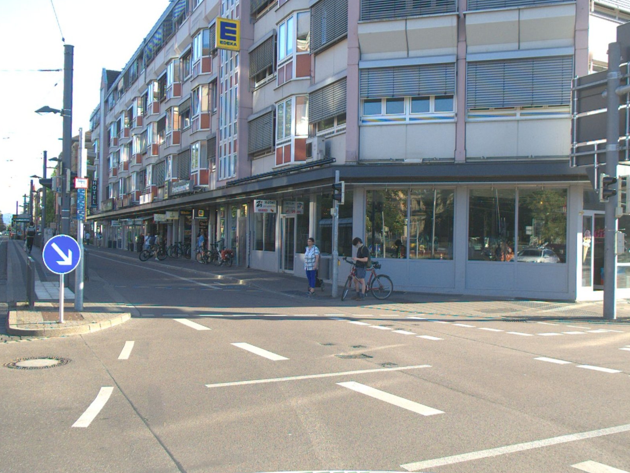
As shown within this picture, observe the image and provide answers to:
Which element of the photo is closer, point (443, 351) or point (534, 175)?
point (443, 351)

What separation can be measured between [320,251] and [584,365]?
11.4 m

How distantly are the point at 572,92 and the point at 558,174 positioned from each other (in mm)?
2190

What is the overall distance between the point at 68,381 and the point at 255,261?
22525 millimetres

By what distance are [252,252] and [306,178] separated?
890 centimetres

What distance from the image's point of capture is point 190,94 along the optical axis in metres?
38.9

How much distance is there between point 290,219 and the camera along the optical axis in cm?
2602

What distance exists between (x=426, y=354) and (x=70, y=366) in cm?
458

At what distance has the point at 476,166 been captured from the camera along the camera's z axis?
18.3m

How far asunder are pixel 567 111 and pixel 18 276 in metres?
17.5

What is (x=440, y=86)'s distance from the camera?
19.1 m

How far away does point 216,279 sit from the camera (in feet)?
76.0

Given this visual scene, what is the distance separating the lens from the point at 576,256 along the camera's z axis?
18.5 m

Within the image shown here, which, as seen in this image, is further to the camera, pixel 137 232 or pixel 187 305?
pixel 137 232

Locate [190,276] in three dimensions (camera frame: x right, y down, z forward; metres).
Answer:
(-4.84, 1.47, 25.00)

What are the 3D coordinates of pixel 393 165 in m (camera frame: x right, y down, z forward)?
(2.33, -2.01, 19.05)

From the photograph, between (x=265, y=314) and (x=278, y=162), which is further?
(x=278, y=162)

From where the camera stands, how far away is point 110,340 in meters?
9.60

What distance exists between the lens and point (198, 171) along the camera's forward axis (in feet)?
119

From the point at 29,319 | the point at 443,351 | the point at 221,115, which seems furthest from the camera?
the point at 221,115

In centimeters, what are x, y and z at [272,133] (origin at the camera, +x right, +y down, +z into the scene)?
(-175, -408, 2671)

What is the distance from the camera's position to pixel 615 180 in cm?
1490

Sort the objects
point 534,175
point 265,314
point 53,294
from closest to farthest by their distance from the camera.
point 265,314
point 53,294
point 534,175
